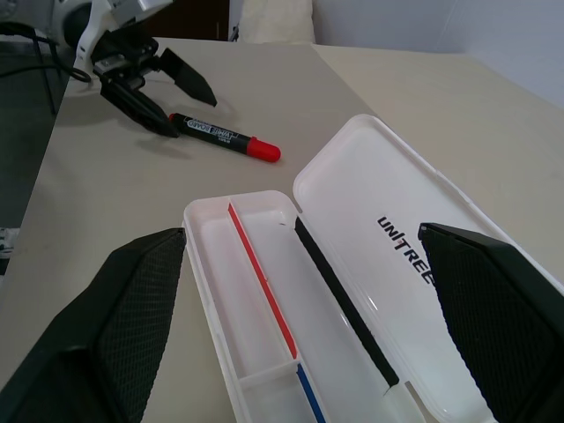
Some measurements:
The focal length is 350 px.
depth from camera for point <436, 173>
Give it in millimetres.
221 mm.
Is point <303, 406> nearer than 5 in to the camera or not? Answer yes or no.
No.
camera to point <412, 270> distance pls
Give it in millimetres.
217 mm.
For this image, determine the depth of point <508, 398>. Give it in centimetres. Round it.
7 cm.
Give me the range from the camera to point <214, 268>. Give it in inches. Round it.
10 in.
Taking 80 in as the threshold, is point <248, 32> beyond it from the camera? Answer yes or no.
No.
